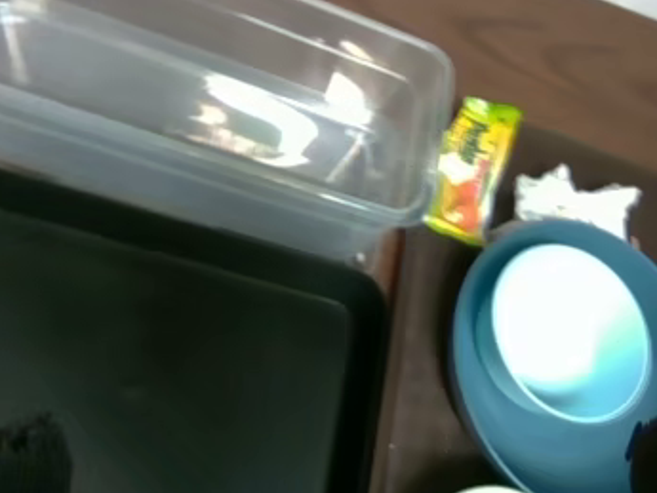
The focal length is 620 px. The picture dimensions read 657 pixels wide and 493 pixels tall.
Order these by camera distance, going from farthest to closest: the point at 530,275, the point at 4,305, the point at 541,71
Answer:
the point at 541,71
the point at 530,275
the point at 4,305

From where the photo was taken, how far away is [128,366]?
14.39 inches

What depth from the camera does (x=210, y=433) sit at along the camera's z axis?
0.365 metres

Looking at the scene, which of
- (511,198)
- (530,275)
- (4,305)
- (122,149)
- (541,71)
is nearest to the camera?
(122,149)

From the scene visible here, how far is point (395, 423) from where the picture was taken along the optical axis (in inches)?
15.53

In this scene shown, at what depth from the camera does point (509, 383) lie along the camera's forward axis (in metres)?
0.390

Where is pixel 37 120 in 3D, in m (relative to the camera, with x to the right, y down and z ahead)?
(-0.145, -0.063, 0.310)

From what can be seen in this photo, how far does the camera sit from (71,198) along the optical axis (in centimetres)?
36.7

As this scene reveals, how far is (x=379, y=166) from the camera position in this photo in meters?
0.452

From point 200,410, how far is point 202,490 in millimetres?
44

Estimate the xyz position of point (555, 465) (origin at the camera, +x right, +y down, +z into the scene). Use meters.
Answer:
(0.153, 0.148, 0.415)

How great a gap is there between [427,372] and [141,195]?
216 millimetres

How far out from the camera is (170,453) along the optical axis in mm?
354

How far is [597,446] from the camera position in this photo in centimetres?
42.8

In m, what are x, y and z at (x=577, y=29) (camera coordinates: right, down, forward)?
(0.247, -0.214, 0.595)

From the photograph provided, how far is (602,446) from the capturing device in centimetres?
42.9

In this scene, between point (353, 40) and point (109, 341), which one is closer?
point (109, 341)

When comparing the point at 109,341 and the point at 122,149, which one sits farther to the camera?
the point at 109,341

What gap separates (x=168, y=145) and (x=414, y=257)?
201 millimetres

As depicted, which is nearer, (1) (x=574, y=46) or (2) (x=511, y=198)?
(2) (x=511, y=198)

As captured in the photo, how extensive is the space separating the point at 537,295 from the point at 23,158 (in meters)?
0.348

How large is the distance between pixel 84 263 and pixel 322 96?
20.2 centimetres

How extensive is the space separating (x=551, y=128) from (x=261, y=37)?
27.1 cm
